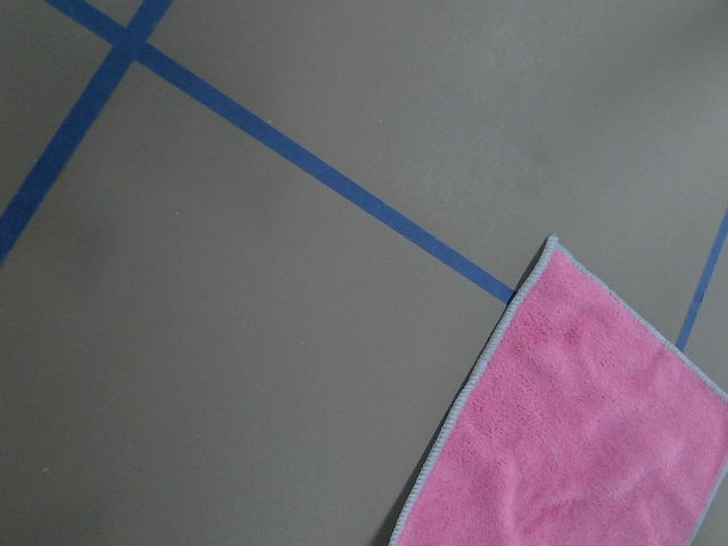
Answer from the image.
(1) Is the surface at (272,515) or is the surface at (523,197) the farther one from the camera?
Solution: The surface at (523,197)
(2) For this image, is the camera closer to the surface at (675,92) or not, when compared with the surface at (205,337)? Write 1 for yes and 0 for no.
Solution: 0
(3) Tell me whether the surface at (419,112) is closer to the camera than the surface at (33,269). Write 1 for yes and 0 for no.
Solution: 0
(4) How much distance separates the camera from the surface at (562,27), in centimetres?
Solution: 33.7 cm
